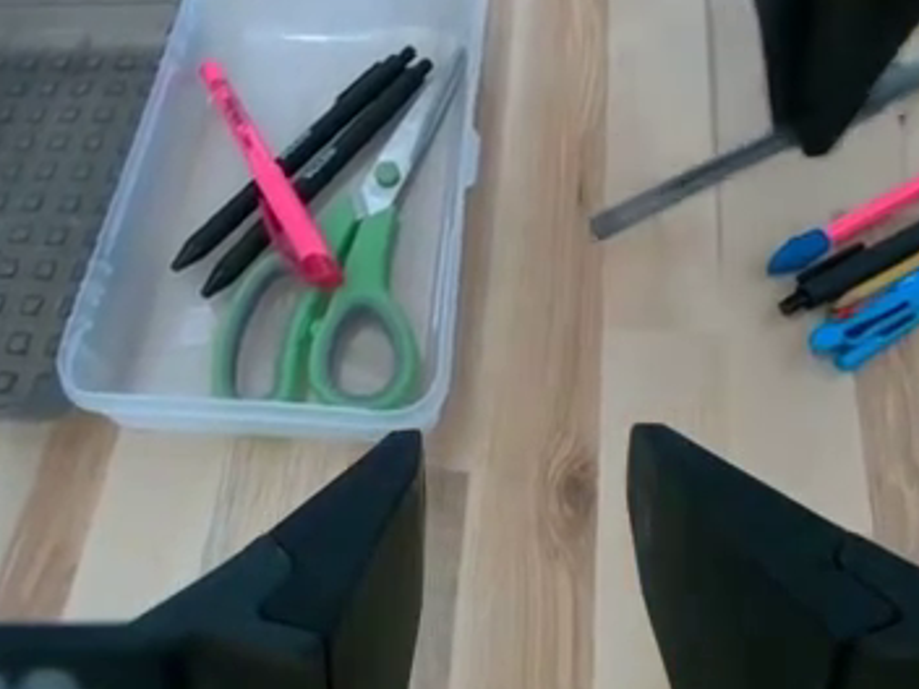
<question>If you widened the canvas to add room next to the grey pen at (627,217) on the side away from the green-handled scissors, which edge would you extend, left or right? Format: JSON</question>
<answer>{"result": "right"}</answer>
<question>Sweeping your eyes across this photo in one direction, from which side, right or left, should you start so that the blue pen at (883,322) is seen before the green-handled scissors? Format: JSON</question>
<answer>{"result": "right"}</answer>
<question>A horizontal scan of the image sees the pink pen at (298,238) before the grey pen at (627,217). At which edge, left or right, does the scan finish? Format: JSON</question>
<answer>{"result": "right"}</answer>
<question>Would someone who claims the pink pen at (298,238) lies right of the image centre be mistaken? Format: JSON</question>
<answer>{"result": "yes"}</answer>
<question>From the camera's view, to which side is the gripper displaced from the blue pen at (883,322), left or right? Format: JSON</question>
<answer>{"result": "left"}</answer>
